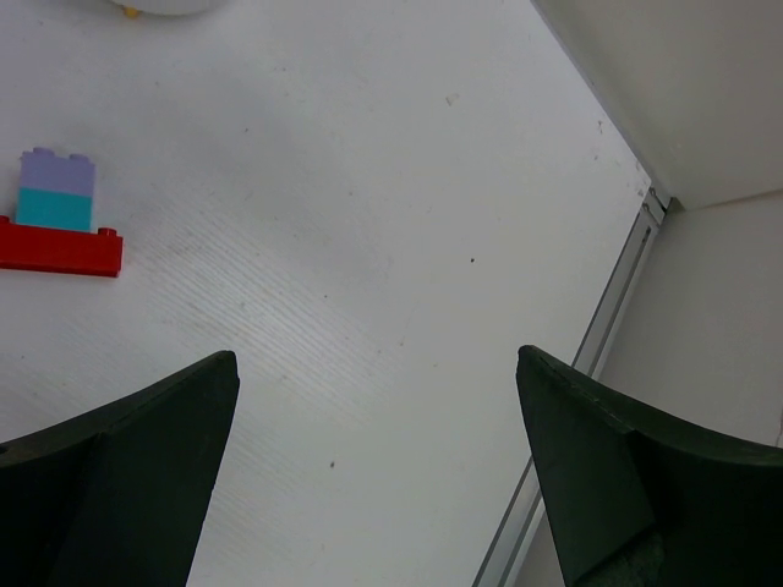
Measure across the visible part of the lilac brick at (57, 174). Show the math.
Real size ~ 1.8 cm
Endpoints: (55, 191), (60, 158)
Apparent size = sqrt((60 - 55)**2 + (191 - 158)**2) = 33 px
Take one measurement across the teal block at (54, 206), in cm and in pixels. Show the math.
Real size ~ 1.9 cm
Endpoints: (52, 228), (56, 192)
Apparent size = sqrt((56 - 52)**2 + (228 - 192)**2) = 36 px
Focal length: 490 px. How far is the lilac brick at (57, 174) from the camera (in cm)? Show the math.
Distance = focal length * real size / apparent size = 490 * 1.8 / 33 = 26.7 cm
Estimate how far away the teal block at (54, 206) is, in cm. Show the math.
Distance = focal length * real size / apparent size = 490 * 1.9 / 36 = 25.9 cm
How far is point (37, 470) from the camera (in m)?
0.066
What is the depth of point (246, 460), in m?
0.316
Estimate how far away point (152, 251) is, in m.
0.297
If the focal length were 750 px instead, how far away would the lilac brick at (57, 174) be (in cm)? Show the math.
Distance = focal length * real size / apparent size = 750 * 1.8 / 33 = 40.9 cm
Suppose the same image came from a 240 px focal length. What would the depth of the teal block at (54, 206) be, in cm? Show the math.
Distance = focal length * real size / apparent size = 240 * 1.9 / 36 = 12.7 cm
